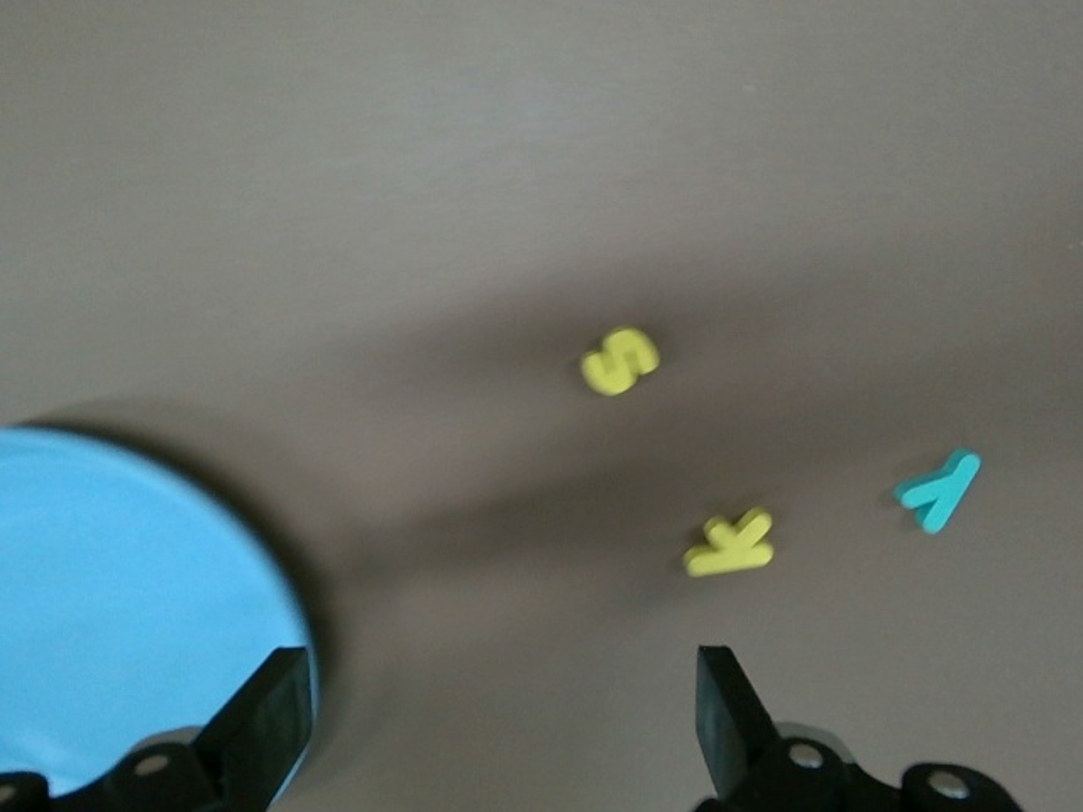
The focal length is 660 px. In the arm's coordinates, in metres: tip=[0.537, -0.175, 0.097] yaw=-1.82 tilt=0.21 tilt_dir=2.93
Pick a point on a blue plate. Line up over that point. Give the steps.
Blue plate: at (144, 601)
Going straight down, the gripper lands at: (517, 497)
Error right in the image ≈ -0.149 m
Error up in the image ≈ -0.036 m
Image right, in the arm's axes = (cos(yaw), sin(yaw)) = (cos(-1.82), sin(-1.82)) = (-0.247, -0.969)
Image up, in the arm's axes = (-sin(yaw), cos(yaw)) = (0.969, -0.247)
Move = error right × image right + error up × image up = -0.149 × (-0.247, -0.969) + (-0.036) × (0.969, -0.247) = (0.002, 0.153) m
Goal = tip + move = (0.537, -0.175) + (0.002, 0.153) = (0.539, -0.022) m
Distance to move = √(0.002² + 0.153²) = 0.153 m
Lined up before moving (within 0.02 m)? 0.153 ≥ 0.02, so no
